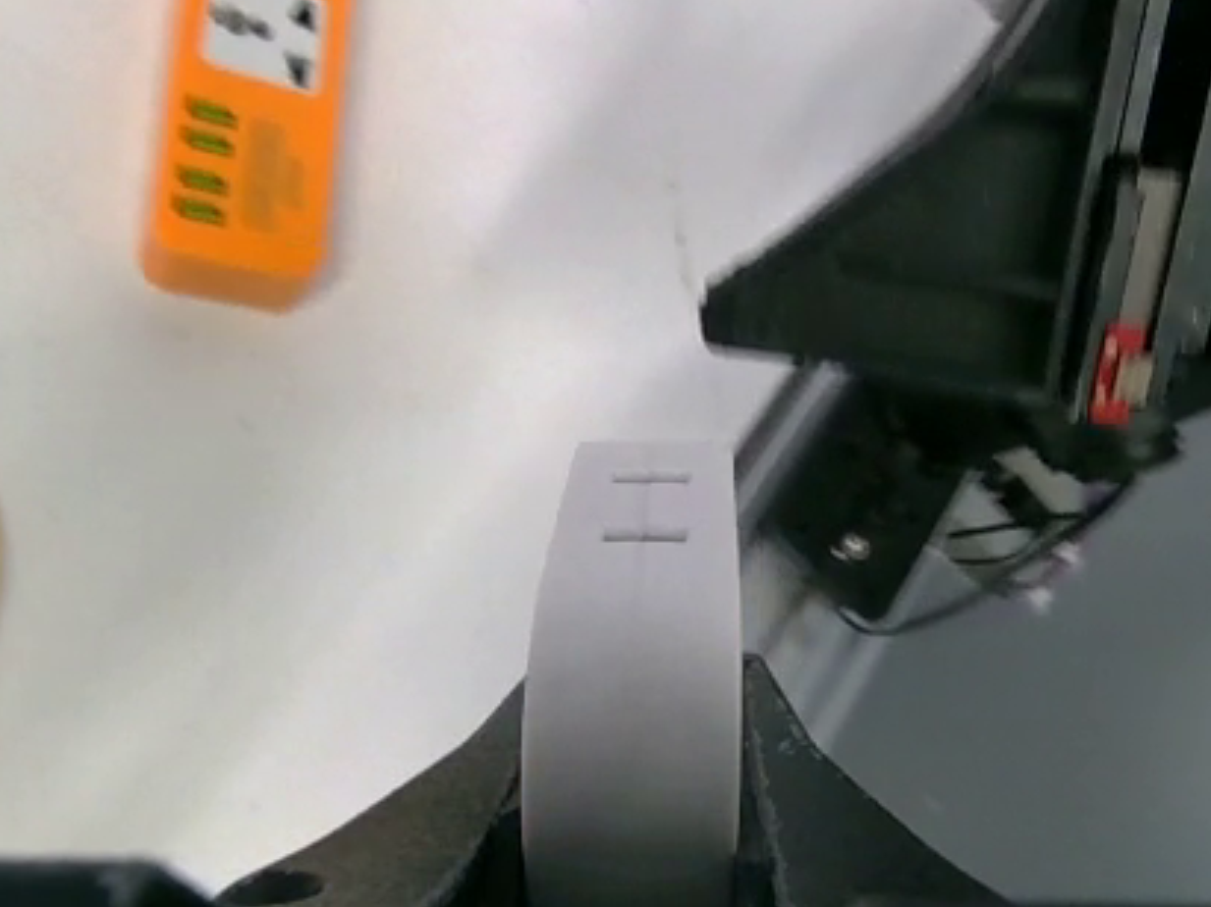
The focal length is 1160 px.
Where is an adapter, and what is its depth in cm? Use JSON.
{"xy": [260, 27], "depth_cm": 35.0}
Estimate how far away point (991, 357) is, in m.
0.250
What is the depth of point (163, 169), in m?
0.330
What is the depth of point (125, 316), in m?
0.348
